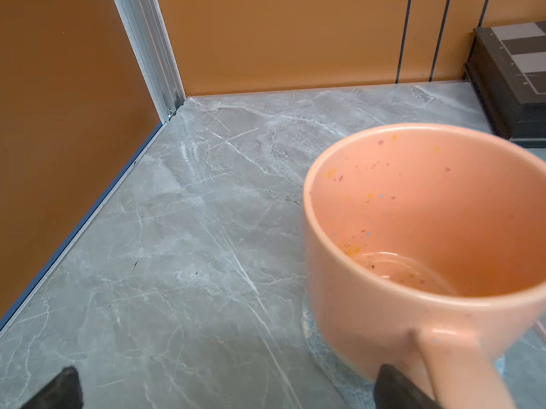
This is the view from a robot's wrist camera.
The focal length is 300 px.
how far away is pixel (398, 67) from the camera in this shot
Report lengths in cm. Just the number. 42.5
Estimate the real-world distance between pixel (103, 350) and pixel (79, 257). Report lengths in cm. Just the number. 10.0
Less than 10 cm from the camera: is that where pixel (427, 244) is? no
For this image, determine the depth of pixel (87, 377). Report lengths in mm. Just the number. 183
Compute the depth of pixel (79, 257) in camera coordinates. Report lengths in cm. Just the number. 25.6
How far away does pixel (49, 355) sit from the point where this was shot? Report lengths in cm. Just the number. 19.5
